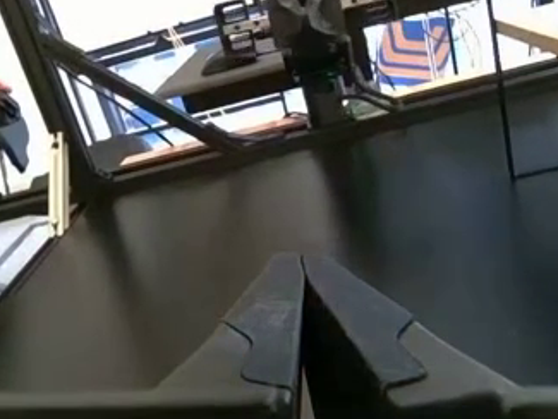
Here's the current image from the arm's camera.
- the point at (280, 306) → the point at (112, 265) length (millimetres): 526
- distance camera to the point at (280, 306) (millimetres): 80
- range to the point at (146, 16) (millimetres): 3323
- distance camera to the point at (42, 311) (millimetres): 517
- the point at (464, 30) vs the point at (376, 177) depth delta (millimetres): 2035
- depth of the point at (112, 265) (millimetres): 574
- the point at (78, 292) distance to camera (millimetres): 536
